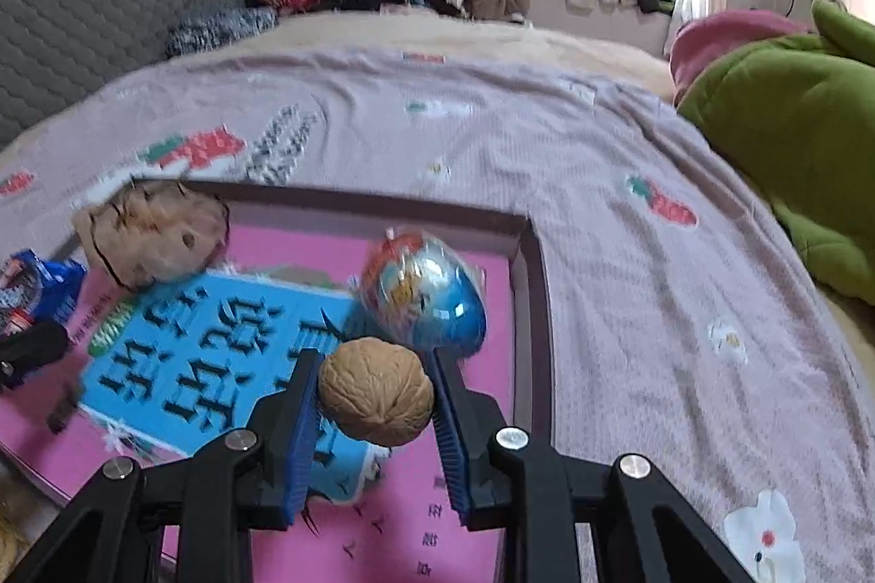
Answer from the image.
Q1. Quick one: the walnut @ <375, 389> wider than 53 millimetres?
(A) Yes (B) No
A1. B

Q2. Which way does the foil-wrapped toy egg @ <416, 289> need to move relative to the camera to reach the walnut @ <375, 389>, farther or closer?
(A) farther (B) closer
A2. B

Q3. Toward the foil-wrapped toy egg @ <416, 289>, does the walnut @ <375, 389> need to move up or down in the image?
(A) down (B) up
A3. B

